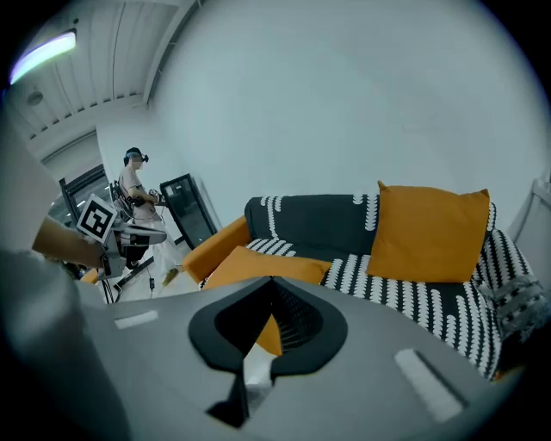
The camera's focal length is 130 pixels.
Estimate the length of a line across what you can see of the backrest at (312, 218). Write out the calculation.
Real size ≈ 29.5 cm
Opposite edges: (312, 195), (312, 245)
Apparent size = 245 - 195 = 50 px
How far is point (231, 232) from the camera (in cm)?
89.5
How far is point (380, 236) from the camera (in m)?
0.41
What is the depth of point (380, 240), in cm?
41.6
